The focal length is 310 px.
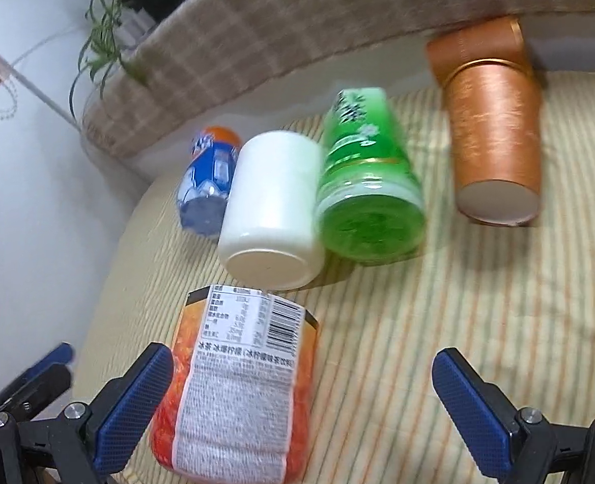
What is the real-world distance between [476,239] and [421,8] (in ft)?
0.65

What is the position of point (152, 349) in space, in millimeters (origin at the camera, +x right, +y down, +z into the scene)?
(-52, 38, 99)

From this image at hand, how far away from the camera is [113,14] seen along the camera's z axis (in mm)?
251

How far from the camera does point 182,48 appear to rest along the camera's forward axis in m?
0.29

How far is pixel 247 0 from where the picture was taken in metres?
0.23

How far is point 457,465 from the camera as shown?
11.1cm

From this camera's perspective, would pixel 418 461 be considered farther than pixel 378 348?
No

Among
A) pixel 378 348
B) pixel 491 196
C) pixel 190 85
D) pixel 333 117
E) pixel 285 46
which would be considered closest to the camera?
pixel 491 196

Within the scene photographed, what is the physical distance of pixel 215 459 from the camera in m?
0.11

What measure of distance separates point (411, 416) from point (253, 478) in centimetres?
8.7

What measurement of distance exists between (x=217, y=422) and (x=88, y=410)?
0.227ft

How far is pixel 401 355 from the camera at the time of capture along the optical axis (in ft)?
0.53

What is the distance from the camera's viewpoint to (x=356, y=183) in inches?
6.28

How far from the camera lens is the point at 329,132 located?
0.685 ft

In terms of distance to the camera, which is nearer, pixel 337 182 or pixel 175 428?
pixel 175 428

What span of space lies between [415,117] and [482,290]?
0.554ft

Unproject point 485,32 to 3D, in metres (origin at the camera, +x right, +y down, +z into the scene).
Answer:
(0.143, -0.162, 0.167)

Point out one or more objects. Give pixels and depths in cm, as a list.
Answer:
- green cup (366, 185): 15.6 cm
- blue cup (207, 175): 28.3 cm
- white cup (272, 206): 19.0 cm
- copper cup (492, 129): 13.5 cm
- striped yellow cloth (475, 332): 14.4 cm
- red-orange printed cup (236, 389): 12.9 cm
